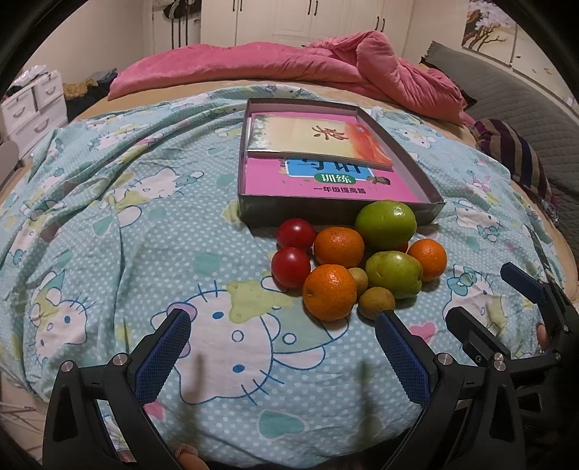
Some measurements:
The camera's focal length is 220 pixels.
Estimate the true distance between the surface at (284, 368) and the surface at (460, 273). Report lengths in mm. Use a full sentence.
From the surface at (284, 368) to the surface at (460, 273) it is 193 mm.
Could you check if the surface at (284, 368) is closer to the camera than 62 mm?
no
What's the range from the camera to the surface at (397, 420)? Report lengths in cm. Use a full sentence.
Measured from the camera, the surface at (397, 420) is 10.6 cm away.
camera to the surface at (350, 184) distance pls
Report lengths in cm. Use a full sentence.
Looking through the camera, the surface at (350, 184) is about 24.9 cm away.
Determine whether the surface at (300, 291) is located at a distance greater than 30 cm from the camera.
no
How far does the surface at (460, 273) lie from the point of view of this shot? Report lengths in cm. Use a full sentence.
The estimated depth of the surface at (460, 273) from the camera is 17.5 cm.
